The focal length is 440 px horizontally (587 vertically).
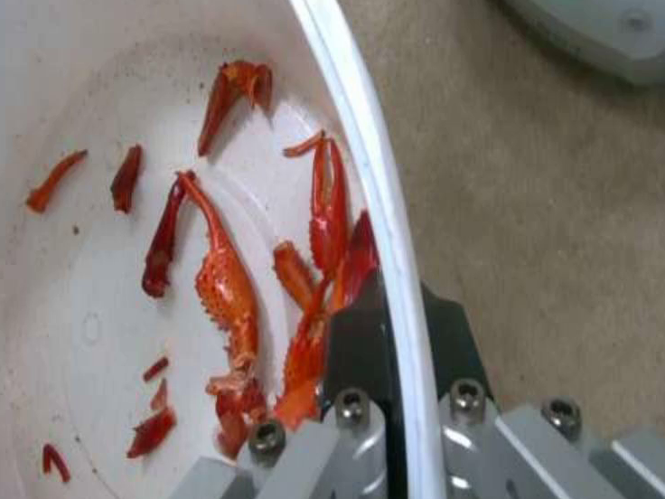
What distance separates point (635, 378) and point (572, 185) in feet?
0.735

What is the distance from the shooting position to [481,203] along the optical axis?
0.697m

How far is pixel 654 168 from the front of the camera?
604 millimetres

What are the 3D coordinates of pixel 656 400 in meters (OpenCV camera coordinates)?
(0.453, 0.159, 0.592)

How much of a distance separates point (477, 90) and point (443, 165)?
4.11 inches

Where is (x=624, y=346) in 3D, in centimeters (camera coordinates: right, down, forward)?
(41.8, 10.4, 60.8)

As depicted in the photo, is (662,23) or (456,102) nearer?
(662,23)

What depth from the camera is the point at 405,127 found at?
29.68 inches

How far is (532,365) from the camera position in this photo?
0.661 meters

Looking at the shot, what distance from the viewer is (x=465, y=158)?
711mm

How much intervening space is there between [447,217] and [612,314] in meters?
0.261

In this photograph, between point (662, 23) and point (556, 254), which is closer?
point (662, 23)

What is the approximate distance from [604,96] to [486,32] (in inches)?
7.57

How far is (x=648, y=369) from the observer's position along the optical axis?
1.955ft

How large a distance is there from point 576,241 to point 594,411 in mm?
188

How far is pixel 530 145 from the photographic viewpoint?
672mm

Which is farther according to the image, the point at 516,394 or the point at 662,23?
the point at 516,394

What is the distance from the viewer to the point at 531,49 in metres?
0.677

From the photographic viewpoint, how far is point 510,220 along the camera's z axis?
677mm

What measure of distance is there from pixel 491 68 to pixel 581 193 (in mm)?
201

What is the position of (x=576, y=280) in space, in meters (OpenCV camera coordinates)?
(0.361, 0.035, 0.637)
